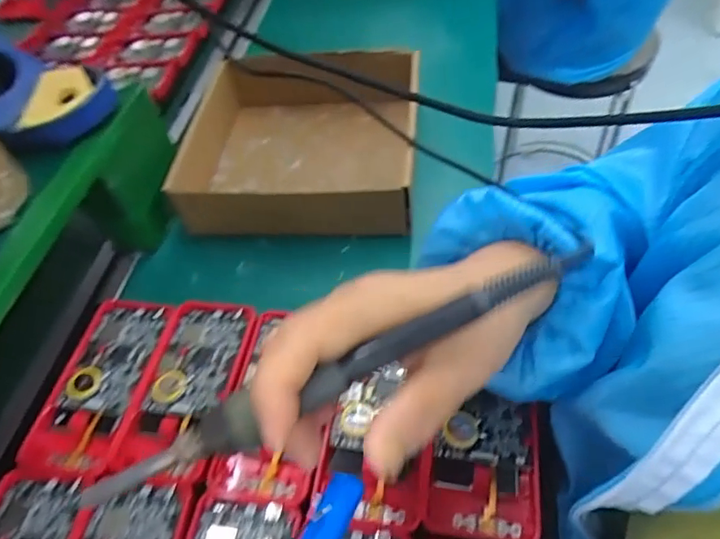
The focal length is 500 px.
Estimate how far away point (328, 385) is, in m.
0.18
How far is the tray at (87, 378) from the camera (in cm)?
35.4
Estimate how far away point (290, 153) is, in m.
0.43
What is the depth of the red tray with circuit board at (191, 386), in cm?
33.9
